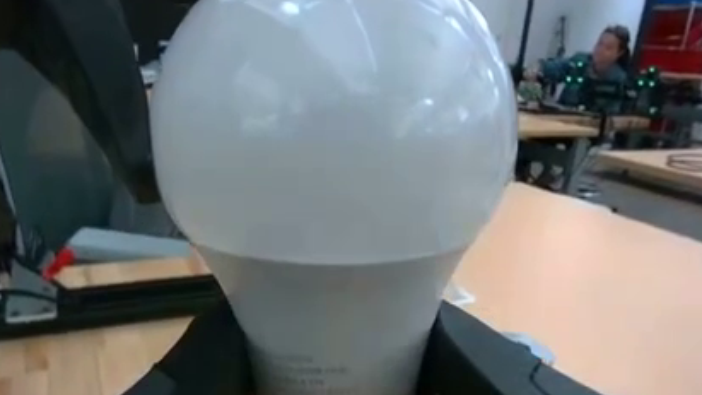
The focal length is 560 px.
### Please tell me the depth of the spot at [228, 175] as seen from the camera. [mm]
76 mm

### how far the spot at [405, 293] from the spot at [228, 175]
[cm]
3.0 cm

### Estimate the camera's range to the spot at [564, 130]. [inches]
100.6 in

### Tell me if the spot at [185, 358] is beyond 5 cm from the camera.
Yes

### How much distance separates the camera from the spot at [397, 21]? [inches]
3.0 in

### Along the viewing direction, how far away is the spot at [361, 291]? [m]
0.078 m

